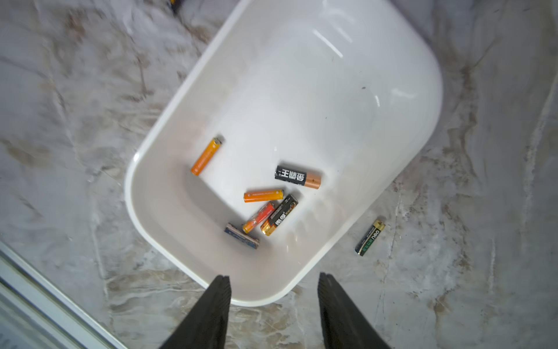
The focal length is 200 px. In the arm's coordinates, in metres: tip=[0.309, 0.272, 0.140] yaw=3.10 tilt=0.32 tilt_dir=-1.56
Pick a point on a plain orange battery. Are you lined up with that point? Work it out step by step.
Plain orange battery: pixel (252, 197)
Where the gripper would land: (278, 206)
Gap right in the image ≈ -0.027 m
Gap up in the image ≈ 0.009 m
Image right, in the arm's axes = (cos(yaw), sin(yaw)) = (cos(3.10), sin(3.10)) = (-0.999, 0.042)
Image up, in the arm's axes = (-sin(yaw), cos(yaw)) = (-0.042, -0.999)
Move = gap right × image right + gap up × image up = -0.027 × (-0.999, 0.042) + 0.009 × (-0.042, -0.999) = (0.027, -0.010) m
Target = tip + move = (0.309, 0.272) + (0.027, -0.010) = (0.336, 0.262) m
Distance to move = √(0.027² + (-0.010)²) = 0.029 m
Lined up (within 0.02 m)? 0.029 ≥ 0.02, so no
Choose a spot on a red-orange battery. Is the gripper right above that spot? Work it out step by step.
Red-orange battery: pixel (266, 210)
Where the gripper would land: (278, 206)
Gap right in the image ≈ -0.013 m
Gap up in the image ≈ -0.005 m
Image right, in the arm's axes = (cos(yaw), sin(yaw)) = (cos(3.10), sin(3.10)) = (-0.999, 0.042)
Image up, in the arm's axes = (-sin(yaw), cos(yaw)) = (-0.042, -0.999)
Move = gap right × image right + gap up × image up = -0.013 × (-0.999, 0.042) + (-0.005) × (-0.042, -0.999) = (0.013, 0.004) m
Target = tip + move = (0.309, 0.272) + (0.013, 0.004) = (0.322, 0.276) m
Distance to move = √(0.013² + 0.004²) = 0.014 m
Lined up (within 0.02 m)? 0.014 < 0.02, so yes
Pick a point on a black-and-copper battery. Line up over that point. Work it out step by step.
Black-and-copper battery: pixel (289, 202)
Where the gripper would land: (278, 206)
Gap right in the image ≈ 0.013 m
Gap up in the image ≈ 0.005 m
Image right, in the arm's axes = (cos(yaw), sin(yaw)) = (cos(3.10), sin(3.10)) = (-0.999, 0.042)
Image up, in the arm's axes = (-sin(yaw), cos(yaw)) = (-0.042, -0.999)
Move = gap right × image right + gap up × image up = 0.013 × (-0.999, 0.042) + 0.005 × (-0.042, -0.999) = (-0.013, -0.004) m
Target = tip + move = (0.309, 0.272) + (-0.013, -0.004) = (0.296, 0.268) m
Distance to move = √((-0.013)² + (-0.004)²) = 0.014 m
Lined up before moving (within 0.02 m)? 0.014 < 0.02, so yes
